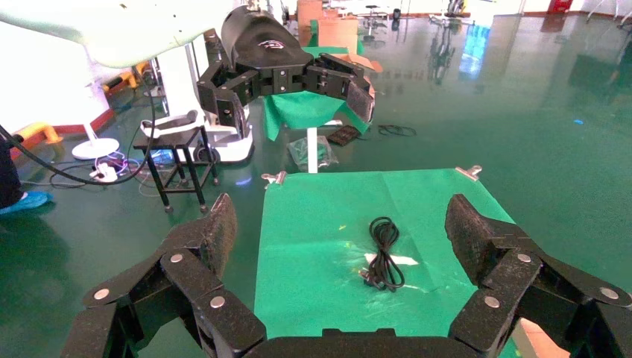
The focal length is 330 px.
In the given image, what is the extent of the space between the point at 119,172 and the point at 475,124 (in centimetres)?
261.5

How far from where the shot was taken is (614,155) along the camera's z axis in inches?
87.24

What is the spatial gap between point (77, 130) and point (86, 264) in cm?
141.8

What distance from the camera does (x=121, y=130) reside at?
2.471 metres

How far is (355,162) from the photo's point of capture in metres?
2.129

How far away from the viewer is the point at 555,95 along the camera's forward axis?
10.336ft

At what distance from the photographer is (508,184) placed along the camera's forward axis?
1.951m

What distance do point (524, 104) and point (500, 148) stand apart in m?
1.001

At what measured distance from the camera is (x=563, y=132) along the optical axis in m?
2.509

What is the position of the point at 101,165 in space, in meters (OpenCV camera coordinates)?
(-1.339, -0.103, 1.996)

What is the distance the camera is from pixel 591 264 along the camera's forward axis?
4.745ft

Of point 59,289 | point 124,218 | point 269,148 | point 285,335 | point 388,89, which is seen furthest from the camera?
point 388,89

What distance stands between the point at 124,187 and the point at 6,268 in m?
0.646

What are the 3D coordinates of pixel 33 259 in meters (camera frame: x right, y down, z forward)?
(-1.315, 0.353, 1.485)

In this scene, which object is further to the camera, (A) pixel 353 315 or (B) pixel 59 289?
(B) pixel 59 289

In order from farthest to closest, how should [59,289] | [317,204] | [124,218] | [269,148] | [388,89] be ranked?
1. [388,89]
2. [269,148]
3. [124,218]
4. [59,289]
5. [317,204]

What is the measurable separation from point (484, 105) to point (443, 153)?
1047mm

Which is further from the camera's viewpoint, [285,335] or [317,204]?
[317,204]

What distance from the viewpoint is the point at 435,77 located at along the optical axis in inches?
138.17

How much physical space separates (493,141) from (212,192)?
79.21 inches

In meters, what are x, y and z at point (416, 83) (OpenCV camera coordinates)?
(1.021, -1.027, 3.374)

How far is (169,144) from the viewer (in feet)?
4.570

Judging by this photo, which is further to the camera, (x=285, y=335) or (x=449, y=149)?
(x=449, y=149)
